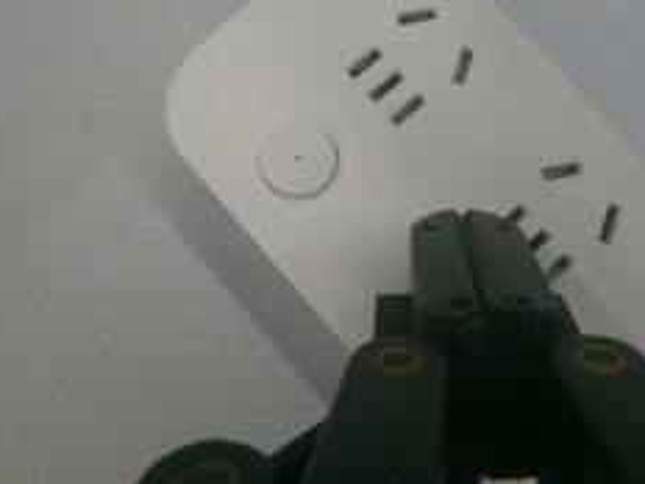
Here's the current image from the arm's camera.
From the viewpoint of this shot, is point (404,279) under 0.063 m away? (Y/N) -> N
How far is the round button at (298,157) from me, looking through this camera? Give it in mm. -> roughly 116 mm
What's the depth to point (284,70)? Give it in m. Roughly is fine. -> roughly 0.12 m
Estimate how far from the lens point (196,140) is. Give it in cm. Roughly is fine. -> roughly 12 cm
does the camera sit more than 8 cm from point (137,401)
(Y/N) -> Y
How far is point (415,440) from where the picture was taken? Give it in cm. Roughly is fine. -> roughly 6 cm
